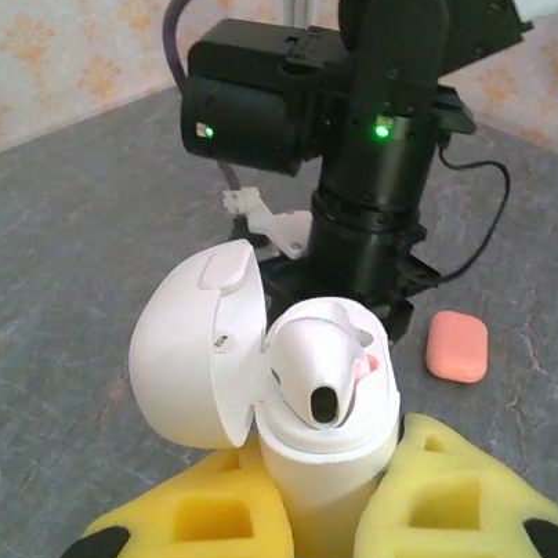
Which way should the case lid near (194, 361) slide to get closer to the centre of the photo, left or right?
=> Right.
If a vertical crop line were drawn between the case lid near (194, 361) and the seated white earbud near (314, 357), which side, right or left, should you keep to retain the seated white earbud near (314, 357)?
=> Right.
